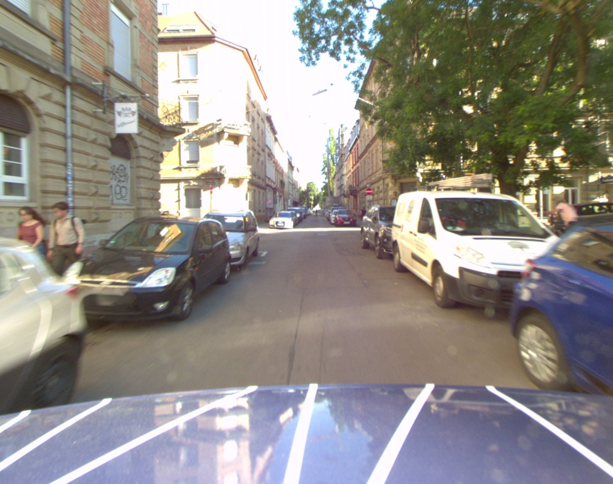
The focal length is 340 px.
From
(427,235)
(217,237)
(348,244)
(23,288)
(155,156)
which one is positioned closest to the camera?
(23,288)

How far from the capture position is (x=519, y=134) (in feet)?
28.7

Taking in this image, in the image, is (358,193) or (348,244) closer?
(348,244)

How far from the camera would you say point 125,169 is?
10.9m

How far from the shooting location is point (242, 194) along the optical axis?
2758 cm

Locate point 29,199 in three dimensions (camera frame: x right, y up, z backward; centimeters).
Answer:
(-589, 93, -742)

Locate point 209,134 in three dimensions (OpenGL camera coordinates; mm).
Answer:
(-7320, 8183, -25703)

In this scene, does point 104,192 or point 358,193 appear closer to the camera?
point 104,192

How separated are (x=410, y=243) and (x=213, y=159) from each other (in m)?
22.1

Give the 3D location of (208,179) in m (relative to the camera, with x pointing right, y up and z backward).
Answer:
(-7.38, 4.82, -25.95)

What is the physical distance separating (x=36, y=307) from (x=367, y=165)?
41386 millimetres

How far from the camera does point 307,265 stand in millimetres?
10429

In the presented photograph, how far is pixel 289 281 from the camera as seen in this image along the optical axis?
825 cm

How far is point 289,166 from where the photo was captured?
73265 millimetres

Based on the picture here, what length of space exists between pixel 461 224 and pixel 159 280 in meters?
5.33

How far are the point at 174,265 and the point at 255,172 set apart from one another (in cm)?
2889

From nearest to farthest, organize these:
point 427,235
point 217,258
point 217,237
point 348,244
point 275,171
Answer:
point 427,235 < point 217,258 < point 217,237 < point 348,244 < point 275,171

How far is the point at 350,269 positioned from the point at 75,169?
729cm

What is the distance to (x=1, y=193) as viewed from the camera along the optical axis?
699 centimetres

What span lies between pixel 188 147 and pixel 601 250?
2707 centimetres

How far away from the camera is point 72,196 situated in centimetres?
815

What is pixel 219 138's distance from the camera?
25767mm

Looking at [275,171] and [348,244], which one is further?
[275,171]
